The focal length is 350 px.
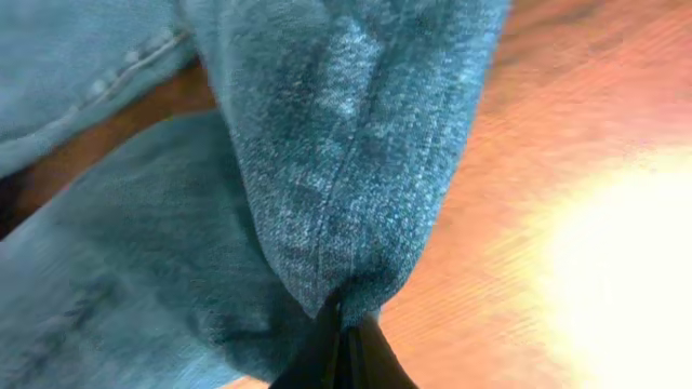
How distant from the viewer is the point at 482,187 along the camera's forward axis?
166 mm

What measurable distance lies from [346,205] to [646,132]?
0.451 feet

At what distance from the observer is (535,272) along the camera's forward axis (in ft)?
0.528

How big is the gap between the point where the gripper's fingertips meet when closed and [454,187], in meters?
0.099

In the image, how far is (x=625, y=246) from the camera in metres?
0.153

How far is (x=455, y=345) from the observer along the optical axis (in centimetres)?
16.9

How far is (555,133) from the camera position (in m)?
0.159

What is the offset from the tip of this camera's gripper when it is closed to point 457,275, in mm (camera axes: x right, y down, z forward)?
(56, 5, 74)

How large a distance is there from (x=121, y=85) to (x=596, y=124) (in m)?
0.256

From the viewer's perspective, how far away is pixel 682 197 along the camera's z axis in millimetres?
148

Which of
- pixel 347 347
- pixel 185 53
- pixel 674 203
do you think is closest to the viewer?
pixel 347 347

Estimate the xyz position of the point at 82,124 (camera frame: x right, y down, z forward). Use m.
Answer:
(-0.166, -0.044, 0.221)

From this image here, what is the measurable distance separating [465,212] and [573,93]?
2.81 inches

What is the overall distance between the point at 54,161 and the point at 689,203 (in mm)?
347

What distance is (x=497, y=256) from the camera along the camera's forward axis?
16.4cm

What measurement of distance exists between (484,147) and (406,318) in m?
0.092

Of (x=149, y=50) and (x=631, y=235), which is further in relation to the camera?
(x=149, y=50)

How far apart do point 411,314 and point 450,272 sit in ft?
0.094

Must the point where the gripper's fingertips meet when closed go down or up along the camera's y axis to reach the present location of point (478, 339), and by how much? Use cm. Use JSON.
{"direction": "down", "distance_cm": 3.5}

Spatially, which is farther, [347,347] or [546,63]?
[546,63]

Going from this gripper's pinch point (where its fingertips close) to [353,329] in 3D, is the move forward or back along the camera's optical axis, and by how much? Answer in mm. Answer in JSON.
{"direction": "back", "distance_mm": 19}

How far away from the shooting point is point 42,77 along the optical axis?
0.713ft

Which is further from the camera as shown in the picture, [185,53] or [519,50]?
[185,53]

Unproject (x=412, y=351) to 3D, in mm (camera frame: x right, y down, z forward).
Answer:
(35, 79, 174)

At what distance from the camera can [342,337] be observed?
0.244ft

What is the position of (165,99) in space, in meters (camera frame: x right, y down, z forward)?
(-0.105, -0.056, 0.207)

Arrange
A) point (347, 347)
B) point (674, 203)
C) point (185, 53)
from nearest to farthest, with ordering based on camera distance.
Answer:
point (347, 347)
point (674, 203)
point (185, 53)
